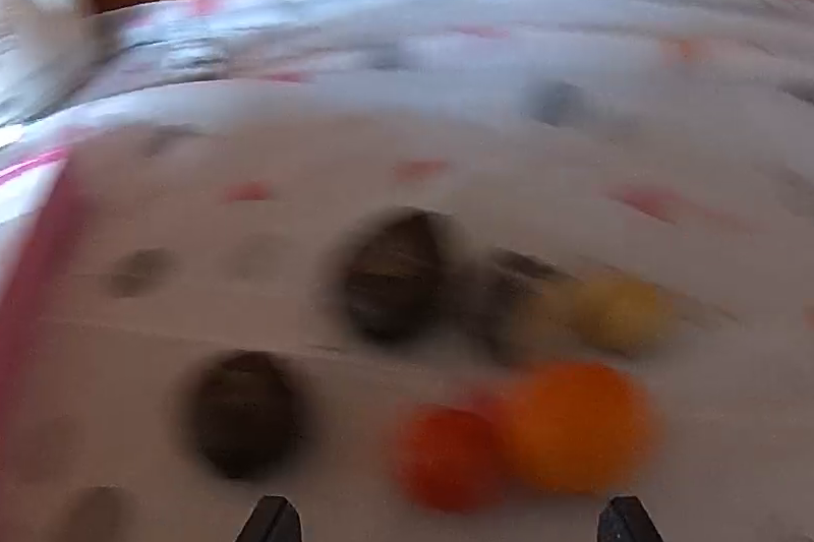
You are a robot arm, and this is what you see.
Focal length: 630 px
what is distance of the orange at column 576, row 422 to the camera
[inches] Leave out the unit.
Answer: 6.1
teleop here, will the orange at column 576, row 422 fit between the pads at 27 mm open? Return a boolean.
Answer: False
